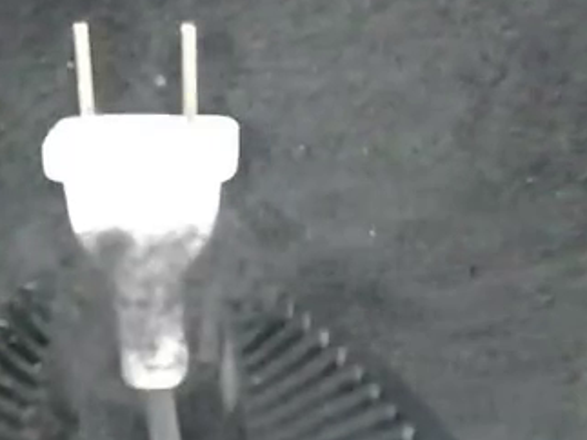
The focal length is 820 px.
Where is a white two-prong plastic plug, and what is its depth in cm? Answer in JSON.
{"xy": [142, 175], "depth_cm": 11.0}
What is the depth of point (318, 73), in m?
0.116
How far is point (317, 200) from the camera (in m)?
0.123
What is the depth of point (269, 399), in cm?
9.5
